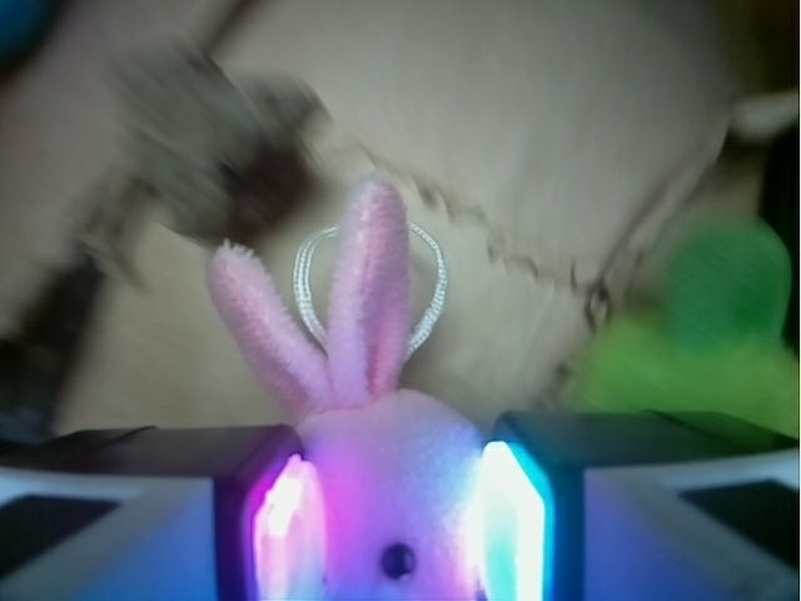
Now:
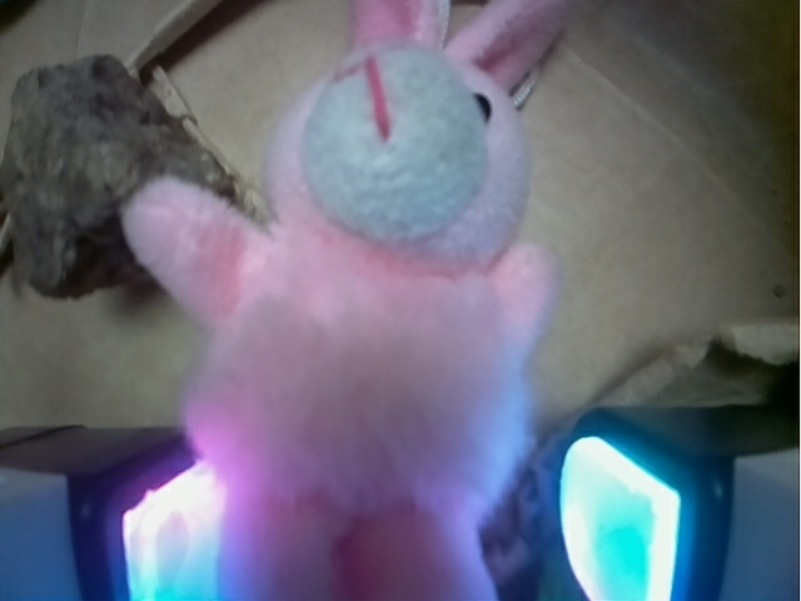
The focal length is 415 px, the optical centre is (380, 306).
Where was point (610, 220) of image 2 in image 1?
[589, 92]
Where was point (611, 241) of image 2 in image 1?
[595, 106]
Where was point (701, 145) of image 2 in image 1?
[635, 24]
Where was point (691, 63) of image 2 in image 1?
out of view
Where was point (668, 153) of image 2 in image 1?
[614, 35]
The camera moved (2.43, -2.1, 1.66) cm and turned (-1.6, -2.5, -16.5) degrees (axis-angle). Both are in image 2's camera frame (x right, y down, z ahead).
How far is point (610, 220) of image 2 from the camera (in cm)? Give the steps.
Same point in image 1: (589, 92)
Lens distortion: too large to triangulate
Depth by eye: about 7.4 cm
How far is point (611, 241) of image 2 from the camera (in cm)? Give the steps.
Same point in image 1: (595, 106)
Lens distortion: too large to triangulate
Depth by eye: about 7.3 cm
